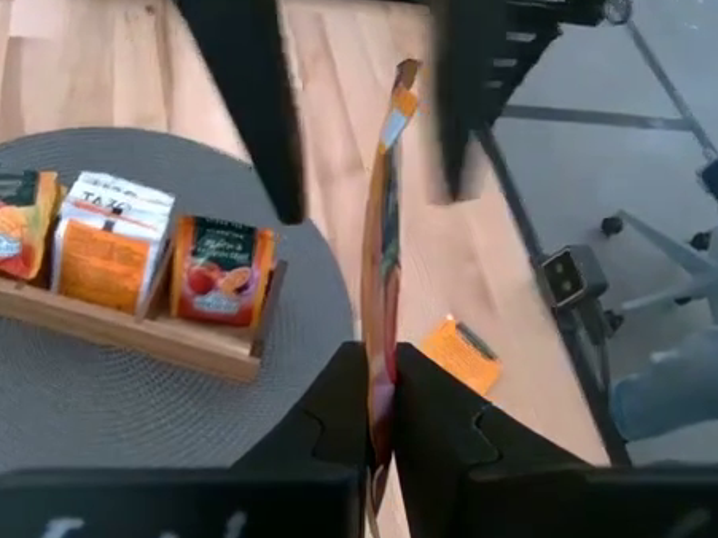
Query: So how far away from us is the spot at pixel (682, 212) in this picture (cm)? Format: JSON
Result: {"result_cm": 198.8}
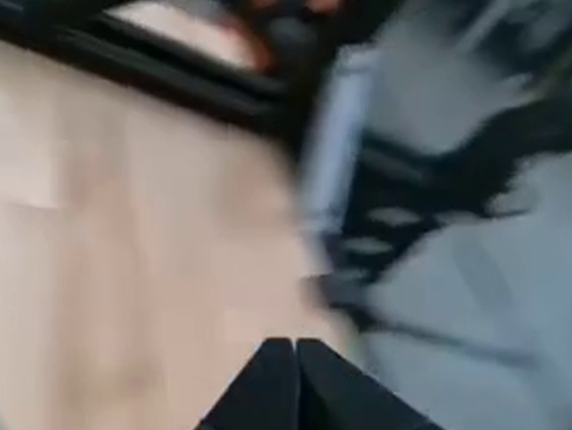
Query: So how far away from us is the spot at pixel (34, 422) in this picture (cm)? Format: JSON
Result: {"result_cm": 27.7}
